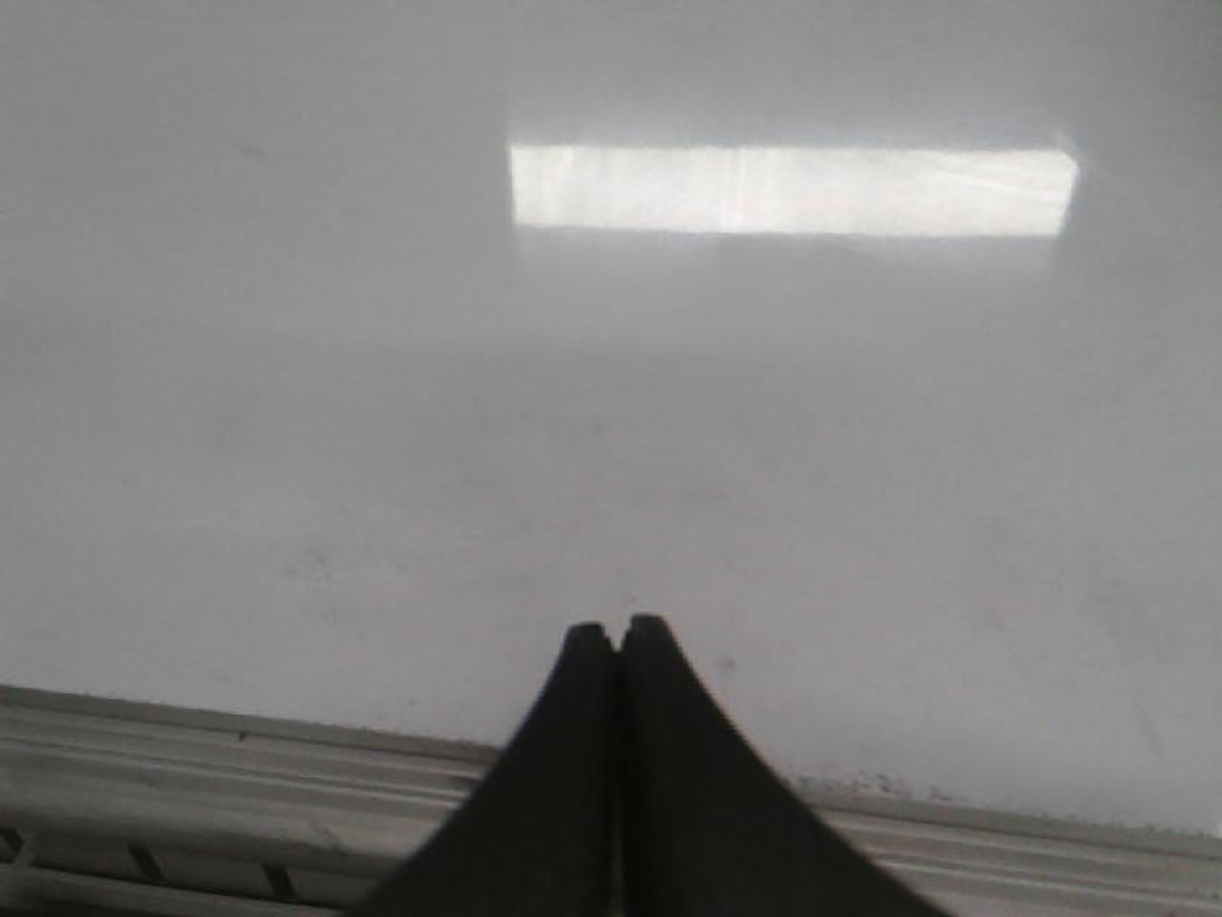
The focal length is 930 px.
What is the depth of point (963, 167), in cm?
16.4
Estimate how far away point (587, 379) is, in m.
0.165
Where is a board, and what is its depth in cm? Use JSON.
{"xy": [289, 381], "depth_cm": 17.2}
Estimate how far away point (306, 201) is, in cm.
17.6
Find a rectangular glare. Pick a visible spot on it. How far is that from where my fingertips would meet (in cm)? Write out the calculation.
Where the fingertips would meet: at (624, 692), depth ≈ 11.7 cm
Rectangular glare: at (795, 193), depth ≈ 16.6 cm
Forward = object depth − fingertip depth = 16.6 − 11.7 = 4.9 cm
Right of the fingertips ≈ 3.1 cm
Down from the fingertips ≈ -7.5 cm
Distance = √(forward² + right² + down²) = √(4.9² + 3.1² + (-7.5)²) = 9.5 cm
